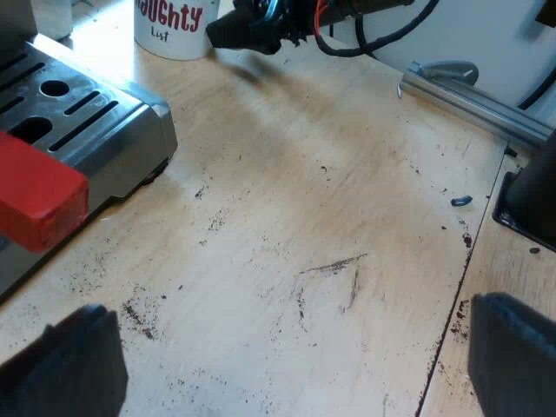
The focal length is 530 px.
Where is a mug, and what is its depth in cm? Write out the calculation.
Location: (174, 31)
Opposite edges: (134, 30), (205, 30)
Apparent size = 205 - 134 = 71 px
Actual size ≈ 6.9 cm
Distance = focal length × actual size / apparent size = 530 × 6.9 / 71 = 51.5 cm
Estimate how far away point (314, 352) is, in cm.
34.8
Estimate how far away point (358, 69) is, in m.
0.59
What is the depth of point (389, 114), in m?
0.55
